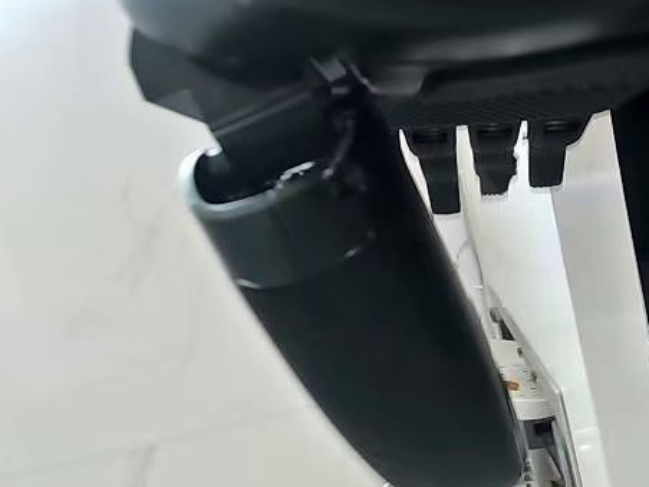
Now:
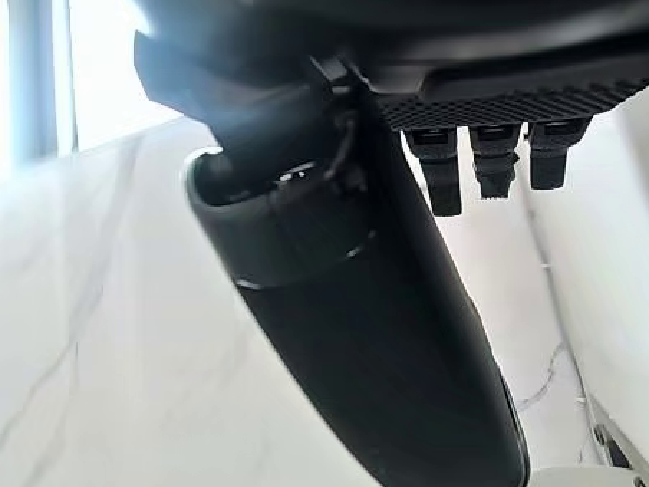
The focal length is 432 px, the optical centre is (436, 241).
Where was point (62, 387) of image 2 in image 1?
out of view
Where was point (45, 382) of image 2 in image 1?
out of view
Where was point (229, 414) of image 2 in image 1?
[137, 327]
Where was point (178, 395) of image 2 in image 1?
[75, 313]
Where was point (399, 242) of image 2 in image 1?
on the gripper
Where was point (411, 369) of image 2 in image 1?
on the gripper
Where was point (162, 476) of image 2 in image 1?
[75, 388]
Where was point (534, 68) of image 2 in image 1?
on the gripper
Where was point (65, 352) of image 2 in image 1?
out of view
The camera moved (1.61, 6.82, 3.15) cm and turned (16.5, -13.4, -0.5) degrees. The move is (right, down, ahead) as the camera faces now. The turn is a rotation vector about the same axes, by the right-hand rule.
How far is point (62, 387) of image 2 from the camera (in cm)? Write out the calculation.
Match in image 1: out of view, so can't triangulate
Estimated depth ≈ 77.4 cm
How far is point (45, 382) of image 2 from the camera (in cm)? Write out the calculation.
Match in image 1: out of view, so can't triangulate
Estimated depth ≈ 78.2 cm
